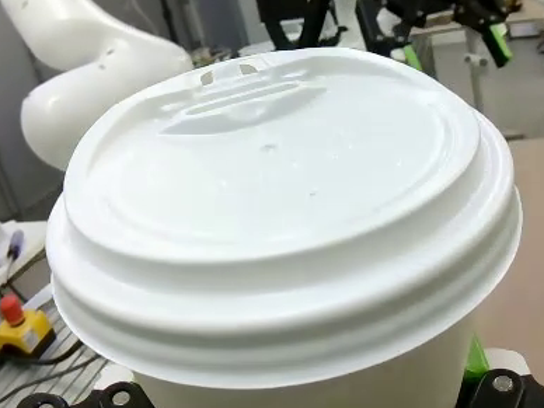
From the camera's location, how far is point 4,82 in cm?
319.3

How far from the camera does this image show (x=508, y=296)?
415mm

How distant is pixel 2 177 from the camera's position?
3270 millimetres

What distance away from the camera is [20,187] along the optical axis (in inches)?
134.57

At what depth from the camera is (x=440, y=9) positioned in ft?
1.459

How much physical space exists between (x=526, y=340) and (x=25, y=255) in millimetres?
824

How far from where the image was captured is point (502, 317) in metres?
0.394

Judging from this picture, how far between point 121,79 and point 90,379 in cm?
42.3

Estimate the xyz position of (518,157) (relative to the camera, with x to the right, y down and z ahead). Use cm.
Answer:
(34.0, -6.2, 64.9)

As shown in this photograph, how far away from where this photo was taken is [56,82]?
0.561 meters

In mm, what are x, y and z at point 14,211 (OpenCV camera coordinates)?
(-1865, 65, 3388)

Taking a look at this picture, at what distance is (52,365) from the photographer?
0.723 meters

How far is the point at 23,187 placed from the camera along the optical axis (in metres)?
3.444

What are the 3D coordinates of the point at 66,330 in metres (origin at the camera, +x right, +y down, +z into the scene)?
(-0.352, 0.218, 0.811)

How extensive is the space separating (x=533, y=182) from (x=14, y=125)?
3.532 metres
